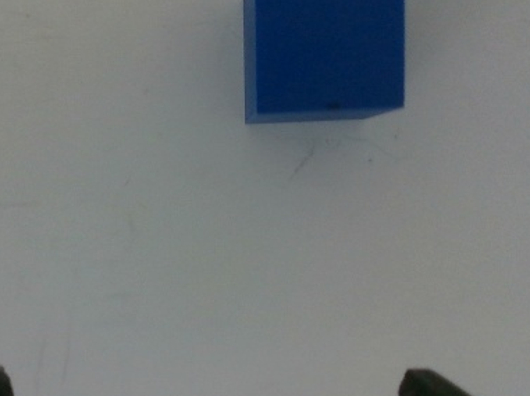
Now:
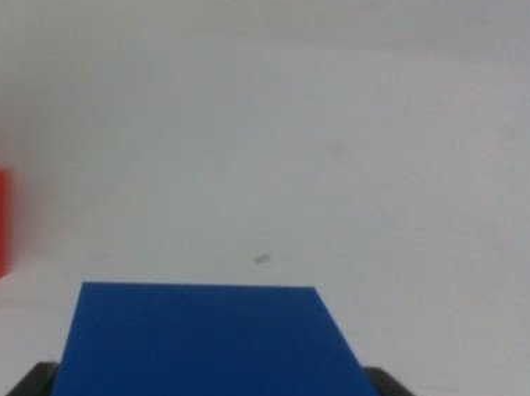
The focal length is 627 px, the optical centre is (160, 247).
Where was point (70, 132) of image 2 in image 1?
out of view
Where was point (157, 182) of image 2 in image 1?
out of view
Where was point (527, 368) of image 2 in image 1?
[108, 164]
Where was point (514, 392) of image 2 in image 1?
[100, 192]
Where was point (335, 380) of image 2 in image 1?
on the gripper
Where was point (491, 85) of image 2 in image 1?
out of view
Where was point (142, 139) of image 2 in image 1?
out of view
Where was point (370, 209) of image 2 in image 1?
out of view
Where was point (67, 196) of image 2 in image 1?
out of view
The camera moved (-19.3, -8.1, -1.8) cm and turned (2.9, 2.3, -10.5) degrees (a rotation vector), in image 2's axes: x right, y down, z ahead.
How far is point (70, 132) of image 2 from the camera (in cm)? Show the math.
Match in image 1: out of view, so can't triangulate
Depth ≈ 28.1 cm
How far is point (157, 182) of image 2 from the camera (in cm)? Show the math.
Match in image 1: out of view, so can't triangulate
Depth ≈ 28.2 cm
